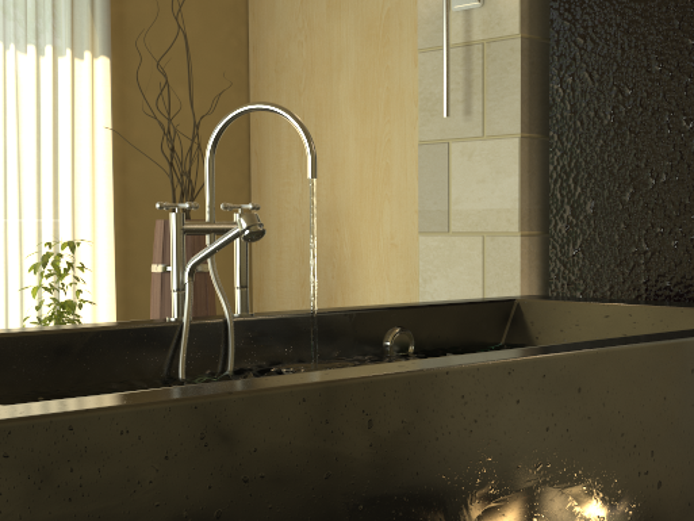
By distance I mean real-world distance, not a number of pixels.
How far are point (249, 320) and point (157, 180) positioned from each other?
2.54 m

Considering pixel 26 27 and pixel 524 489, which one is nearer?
pixel 524 489

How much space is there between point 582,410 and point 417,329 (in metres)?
1.14

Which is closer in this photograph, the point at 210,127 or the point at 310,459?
the point at 310,459

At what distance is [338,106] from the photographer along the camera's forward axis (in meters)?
4.91

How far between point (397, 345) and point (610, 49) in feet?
3.98

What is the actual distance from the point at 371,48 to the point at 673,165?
1.72 m

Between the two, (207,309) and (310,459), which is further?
(207,309)

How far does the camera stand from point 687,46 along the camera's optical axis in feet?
10.9

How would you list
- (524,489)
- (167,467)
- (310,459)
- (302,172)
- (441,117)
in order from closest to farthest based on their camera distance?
1. (167,467)
2. (310,459)
3. (524,489)
4. (441,117)
5. (302,172)

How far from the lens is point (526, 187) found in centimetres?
379

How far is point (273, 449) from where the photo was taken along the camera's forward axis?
1456 mm

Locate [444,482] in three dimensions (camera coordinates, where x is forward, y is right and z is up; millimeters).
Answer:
(1653, 135, -309)

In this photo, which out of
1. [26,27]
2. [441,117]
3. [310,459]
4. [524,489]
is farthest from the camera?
[26,27]

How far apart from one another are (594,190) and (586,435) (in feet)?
5.93

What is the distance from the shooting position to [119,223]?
4957mm

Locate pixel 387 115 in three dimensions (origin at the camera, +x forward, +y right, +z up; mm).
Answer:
(4698, 160, 562)

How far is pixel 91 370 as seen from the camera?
2.39 meters

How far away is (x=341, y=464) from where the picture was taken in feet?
5.01

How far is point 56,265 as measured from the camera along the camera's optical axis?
4.06m

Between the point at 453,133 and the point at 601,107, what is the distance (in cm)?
59

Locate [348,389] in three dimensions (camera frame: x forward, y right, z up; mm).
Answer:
(1533, 2, -165)

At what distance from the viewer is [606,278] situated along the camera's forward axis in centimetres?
354
